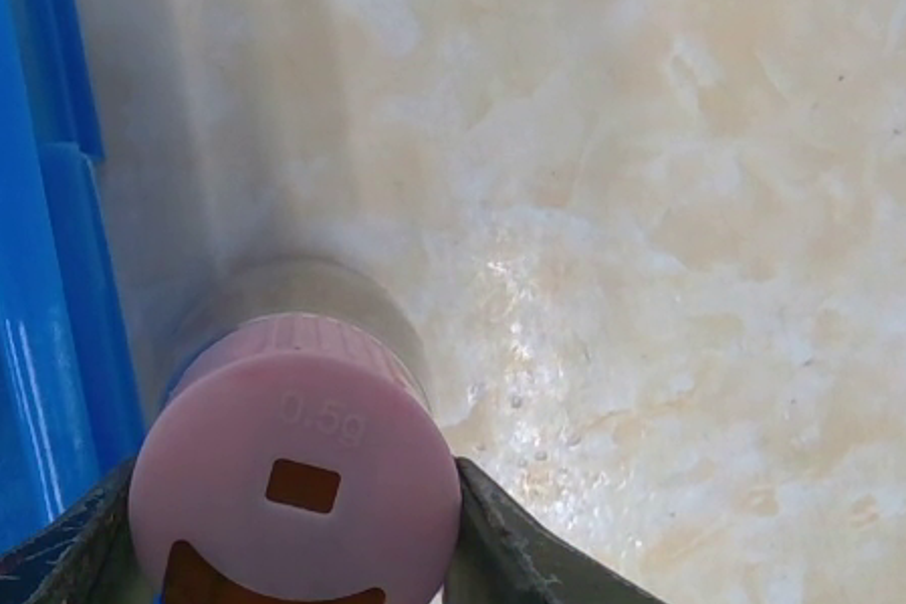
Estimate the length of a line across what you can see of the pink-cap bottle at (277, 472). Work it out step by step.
True span ≈ 4.3 cm
Opposite edges: (130, 518), (433, 424)
Span in the image = √((433 - 130)² + (518 - 424)²) = 317 px
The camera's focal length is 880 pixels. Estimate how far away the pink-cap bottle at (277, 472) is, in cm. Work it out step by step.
Depth = focal length · true span / span in the image = 880 · 4.3 / 317 = 11.9 cm
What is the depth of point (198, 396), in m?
0.116
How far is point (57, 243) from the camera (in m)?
0.140
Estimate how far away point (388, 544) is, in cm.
11.8
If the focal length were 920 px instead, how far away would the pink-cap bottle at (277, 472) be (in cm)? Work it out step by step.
Depth = focal length · true span / span in the image = 920 · 4.3 / 317 = 12.5 cm
